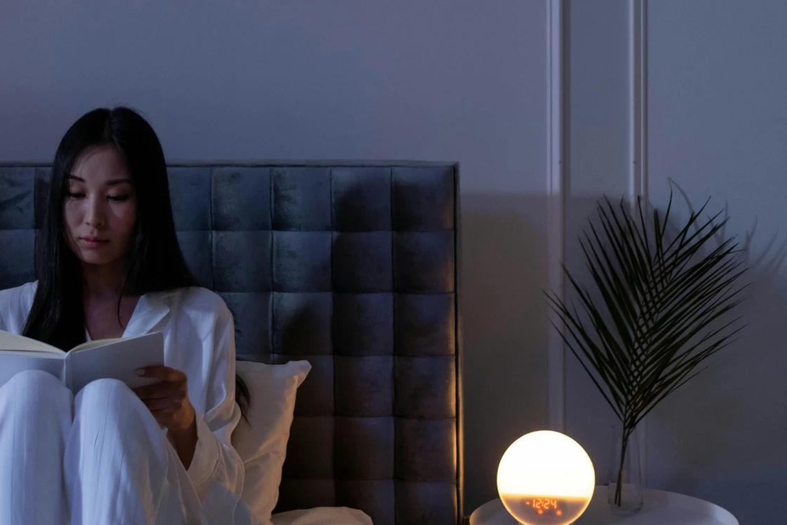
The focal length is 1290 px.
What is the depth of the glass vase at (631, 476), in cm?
265.0
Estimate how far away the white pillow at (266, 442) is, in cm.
236.9
